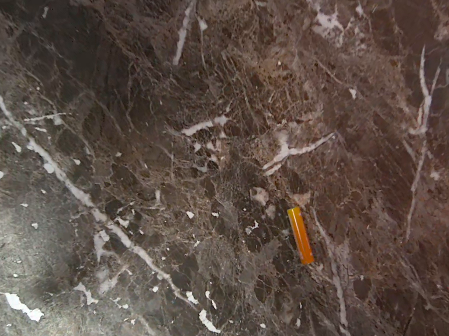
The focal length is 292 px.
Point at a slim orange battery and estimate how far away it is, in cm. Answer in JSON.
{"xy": [301, 235], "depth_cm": 23.2}
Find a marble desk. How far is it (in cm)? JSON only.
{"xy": [443, 168], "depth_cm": 26.3}
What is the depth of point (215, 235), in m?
0.233
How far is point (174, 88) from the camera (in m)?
0.240
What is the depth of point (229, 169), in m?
0.239
